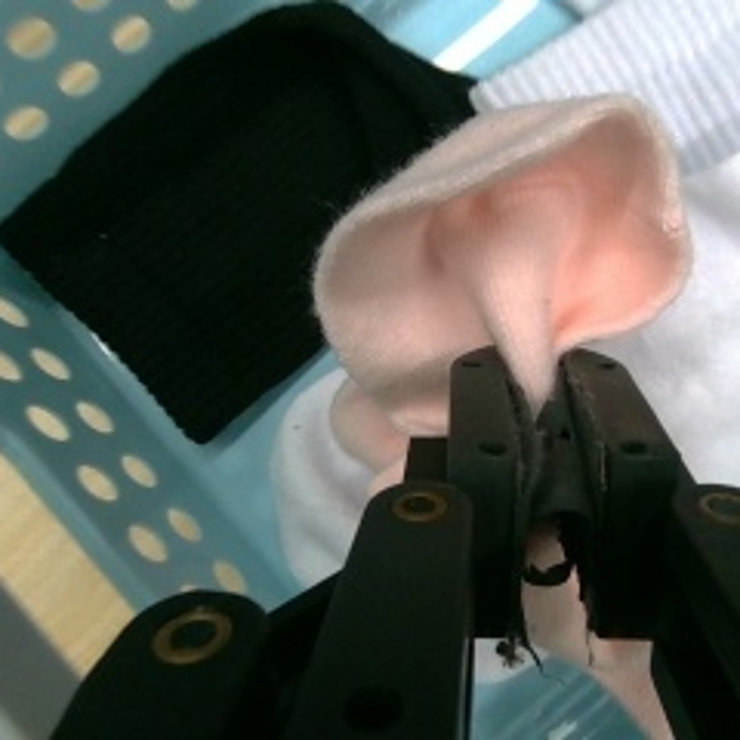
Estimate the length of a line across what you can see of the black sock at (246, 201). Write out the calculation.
Physical size: about 9.4 cm
Endpoints: (104, 341), (401, 49)
Size in the image = sqrt((401 - 104)^2 + (341 - 49)^2) = 417 px
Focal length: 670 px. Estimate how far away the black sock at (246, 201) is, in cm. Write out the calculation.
Distance from the camera = focal length * physical size / size in the image = 670 * 9.4 / 417 = 15.1 cm
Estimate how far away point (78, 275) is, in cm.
15.2
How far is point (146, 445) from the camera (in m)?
0.150
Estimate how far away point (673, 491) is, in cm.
7.8
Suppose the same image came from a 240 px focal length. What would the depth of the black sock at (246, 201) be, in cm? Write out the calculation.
Distance from the camera = focal length * physical size / size in the image = 240 * 9.4 / 417 = 5.4 cm
